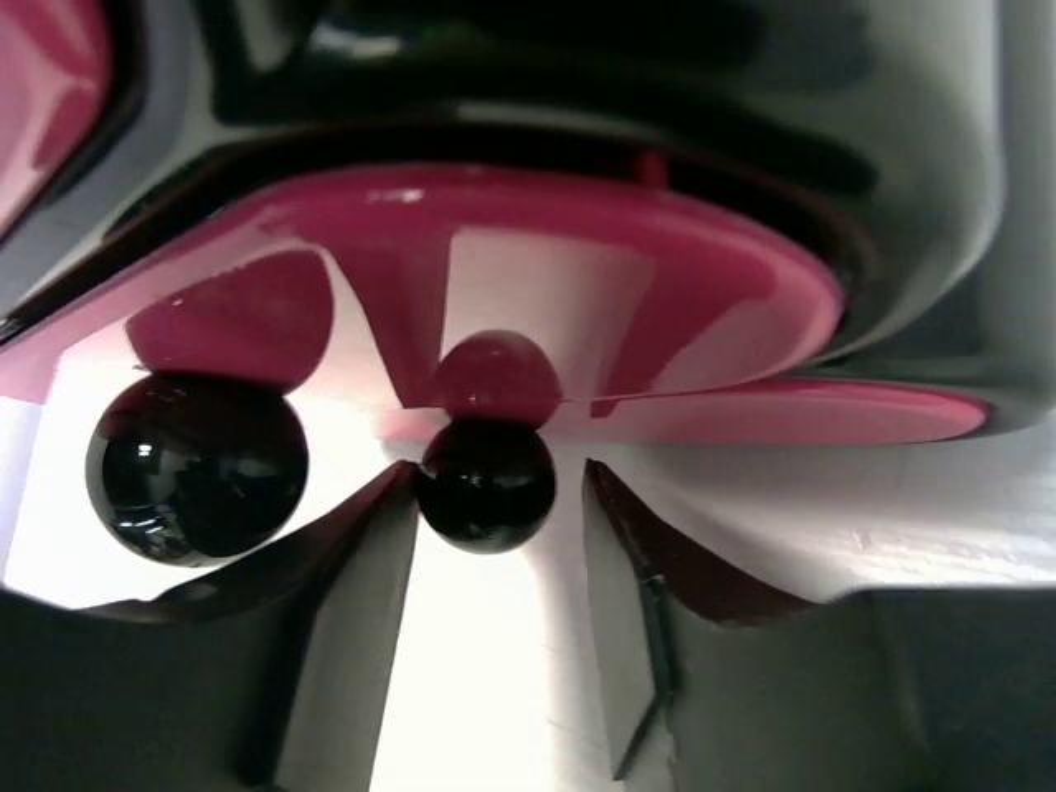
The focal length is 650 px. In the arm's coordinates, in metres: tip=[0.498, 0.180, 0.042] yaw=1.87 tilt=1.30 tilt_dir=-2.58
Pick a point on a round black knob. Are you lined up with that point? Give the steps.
Round black knob: pixel (195, 474)
Spot straight below the gripper: (501, 477)
Offset right in the picture ≈ 0.014 m, after correcting for the viewing angle (in raw pixels, the point is left of the landing spot)
Offset up in the picture ≈ -0.013 m
Picture right, in the arm's axes = (cos(yaw), sin(yaw)) = (cos(1.87), sin(1.87)) = (-0.295, 0.956)
Picture up, in the arm's axes = (-sin(yaw), cos(yaw)) = (-0.956, -0.295)
Move = offset right · picture right + offset up · picture up = 0.014 · (-0.295, 0.956) + (-0.013) · (-0.956, -0.295) = (0.008, 0.017) m
Goal = tip + move = (0.498, 0.180) + (0.008, 0.017) = (0.506, 0.197) m
Length of the move = √(0.008² + 0.017²) = 0.019 m
Lined up (within 0.02 m)? 0.019 < 0.02, so yes
